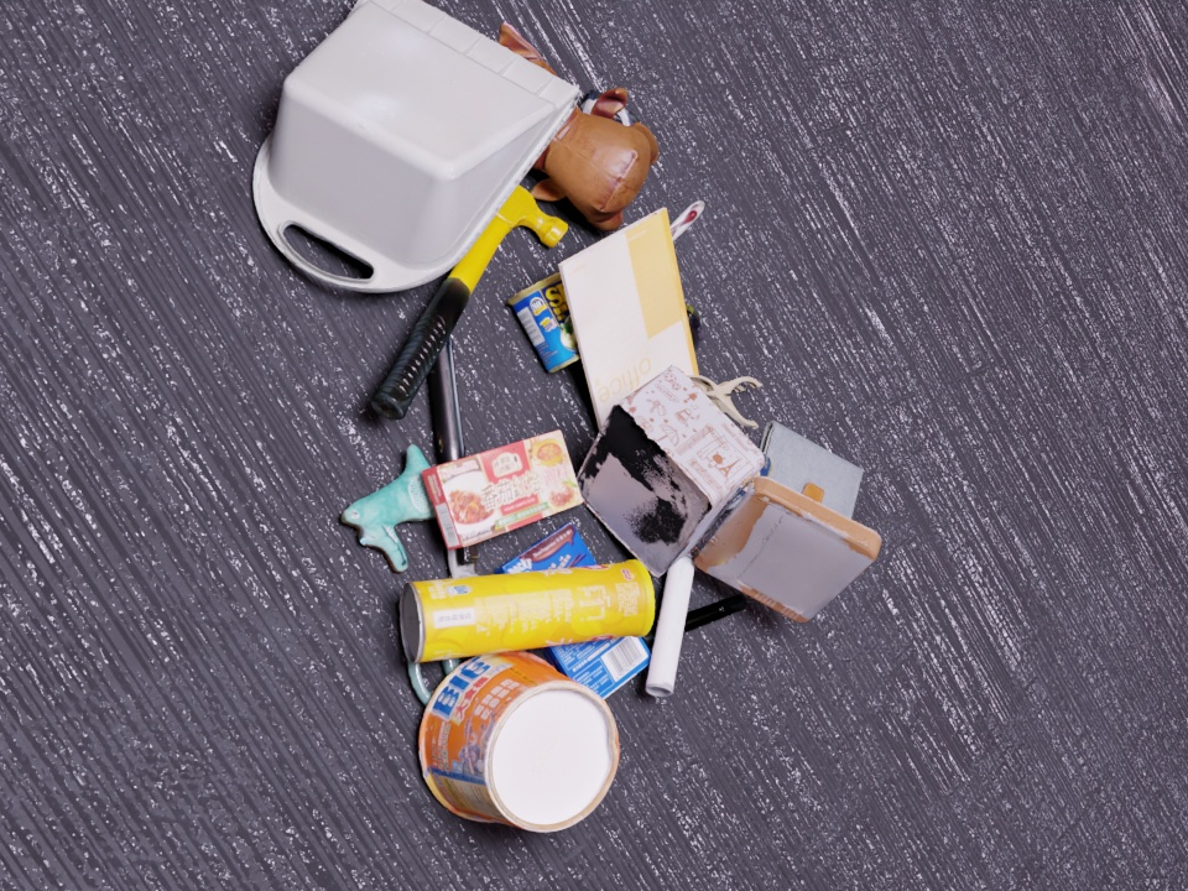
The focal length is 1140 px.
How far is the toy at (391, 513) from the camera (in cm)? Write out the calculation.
Edges: (344, 523), (419, 448)
Actual size across the line of sight ≈ 9.4 cm
Size in the image = √((419 - 344)² + (523 - 448)²) = 106 px
Depth = focal length × actual size / size in the image = 1140 × 9.4 / 106 = 101.1 cm
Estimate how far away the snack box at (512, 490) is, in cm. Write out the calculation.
Edges: (434, 512), (573, 468)
Actual size across the line of sight ≈ 13.3 cm
Size in the image = √((573 - 434)² + (512 - 468)²) = 146 px
Depth = focal length × actual size / size in the image = 1140 × 13.3 / 146 = 103.8 cm
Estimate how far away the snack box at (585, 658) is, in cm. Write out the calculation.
Edges: (534, 544), (617, 691)
Actual size across the line of sight ≈ 15.9 cm
Size in the image = √((617 - 534)² + (691 - 544)²) = 169 px
Depth = focal length × actual size / size in the image = 1140 × 15.9 / 169 = 107.3 cm
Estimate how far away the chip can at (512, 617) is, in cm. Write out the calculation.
Edges: (399, 623), (655, 598)
Actual size across the line of sight ≈ 22.6 cm
Size in the image = √((655 - 399)² + (623 - 598)²) = 257 px
Depth = focal length × actual size / size in the image = 1140 × 22.6 / 257 = 100.2 cm
